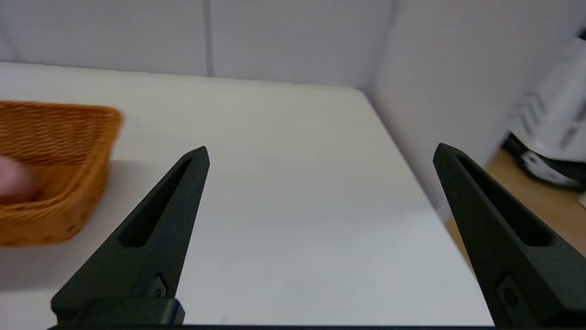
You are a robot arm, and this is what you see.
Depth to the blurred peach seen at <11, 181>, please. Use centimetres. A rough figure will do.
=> roughly 32 cm
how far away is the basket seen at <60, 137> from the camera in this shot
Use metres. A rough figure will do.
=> roughly 0.38 m
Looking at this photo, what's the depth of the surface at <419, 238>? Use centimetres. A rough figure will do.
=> roughly 38 cm
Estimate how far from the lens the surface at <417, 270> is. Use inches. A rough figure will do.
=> roughly 13 in
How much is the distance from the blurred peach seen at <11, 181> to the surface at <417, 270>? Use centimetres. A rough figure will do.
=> roughly 46 cm
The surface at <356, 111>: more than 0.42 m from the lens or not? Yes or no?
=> yes
